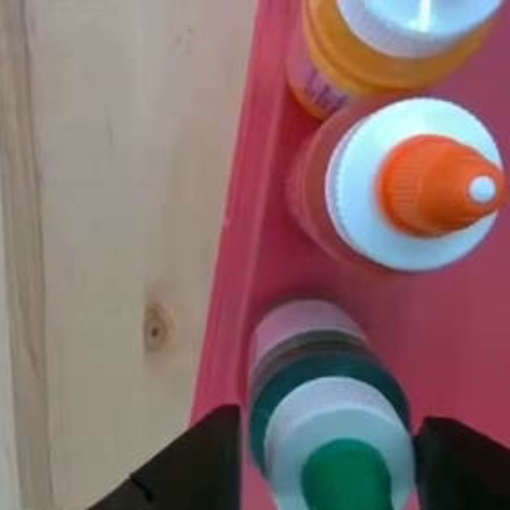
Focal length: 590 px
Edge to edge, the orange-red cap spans 1.3 cm.
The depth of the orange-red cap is 7.6 cm.
